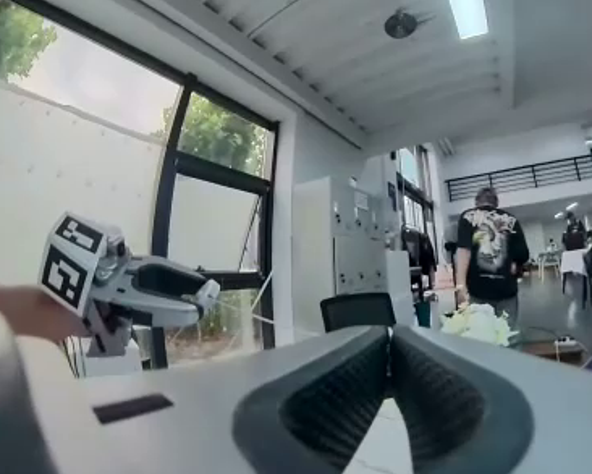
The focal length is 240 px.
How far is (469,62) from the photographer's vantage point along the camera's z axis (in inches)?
56.56

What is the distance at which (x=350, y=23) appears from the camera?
140.5 cm

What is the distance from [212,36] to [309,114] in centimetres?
119.6

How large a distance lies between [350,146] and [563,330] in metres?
3.354

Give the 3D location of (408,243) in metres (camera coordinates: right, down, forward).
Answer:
(1.762, 0.137, 3.615)

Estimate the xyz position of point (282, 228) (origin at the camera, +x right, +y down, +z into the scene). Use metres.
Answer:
(-0.120, -0.069, 2.199)

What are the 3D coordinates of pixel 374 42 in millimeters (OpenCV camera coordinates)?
(514, -1566, 1537)

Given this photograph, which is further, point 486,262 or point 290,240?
point 290,240

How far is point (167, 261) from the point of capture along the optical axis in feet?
1.196

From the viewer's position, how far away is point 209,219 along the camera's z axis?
2.048 m

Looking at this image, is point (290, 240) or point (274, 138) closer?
point (290, 240)

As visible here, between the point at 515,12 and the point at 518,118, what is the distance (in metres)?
1.245

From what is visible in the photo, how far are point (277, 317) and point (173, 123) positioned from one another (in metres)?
1.709

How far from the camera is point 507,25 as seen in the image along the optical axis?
2.768ft

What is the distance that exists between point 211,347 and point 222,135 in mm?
1729

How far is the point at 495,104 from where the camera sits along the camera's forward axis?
5.742ft

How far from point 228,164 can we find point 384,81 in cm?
165.8

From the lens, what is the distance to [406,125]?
8.446 ft

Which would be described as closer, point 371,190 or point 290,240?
point 290,240

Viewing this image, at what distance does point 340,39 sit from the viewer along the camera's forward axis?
158.2 centimetres

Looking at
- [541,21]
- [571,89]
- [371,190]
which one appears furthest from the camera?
[371,190]

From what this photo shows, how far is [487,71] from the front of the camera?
146.9 cm

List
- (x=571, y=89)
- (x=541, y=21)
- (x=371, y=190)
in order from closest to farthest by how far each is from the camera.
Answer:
(x=541, y=21)
(x=571, y=89)
(x=371, y=190)
